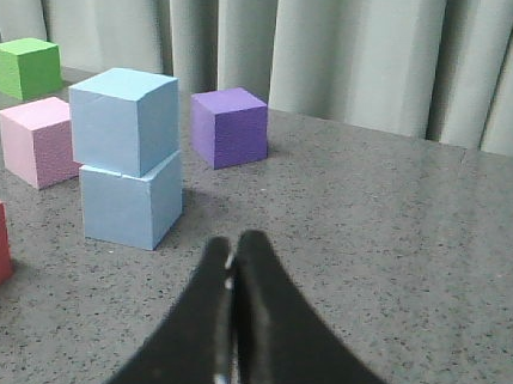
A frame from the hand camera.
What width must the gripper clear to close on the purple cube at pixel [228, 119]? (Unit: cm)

The purple cube at pixel [228, 119]: about 7.7 cm.

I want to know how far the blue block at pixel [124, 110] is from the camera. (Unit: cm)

Approximately 41.8 cm.

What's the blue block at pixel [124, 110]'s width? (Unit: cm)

8.0 cm or so.

